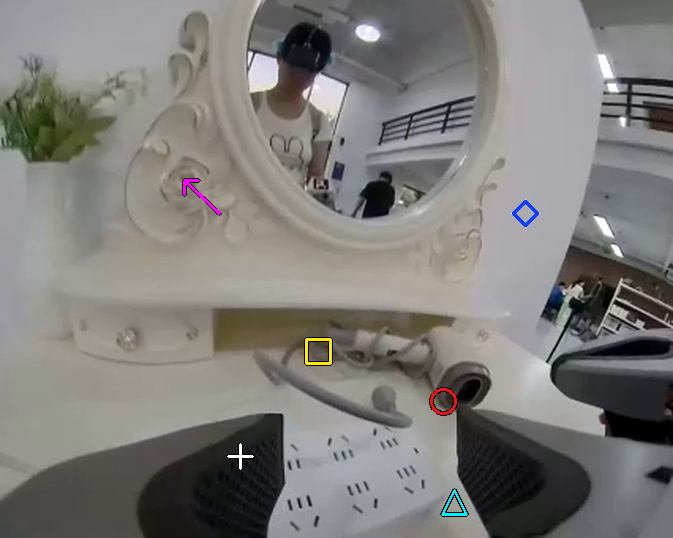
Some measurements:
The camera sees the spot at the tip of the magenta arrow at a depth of 11.1 inches.
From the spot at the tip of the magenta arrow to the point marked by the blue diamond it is 30.5 inches.
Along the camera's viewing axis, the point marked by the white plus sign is 2.2 inches out.
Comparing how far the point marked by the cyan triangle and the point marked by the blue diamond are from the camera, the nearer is the point marked by the cyan triangle.
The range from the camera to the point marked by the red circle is 10.1 inches.
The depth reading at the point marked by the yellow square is 12.8 inches.
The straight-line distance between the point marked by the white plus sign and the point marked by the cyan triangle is 8.4 inches.
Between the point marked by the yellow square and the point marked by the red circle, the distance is 7.2 inches.
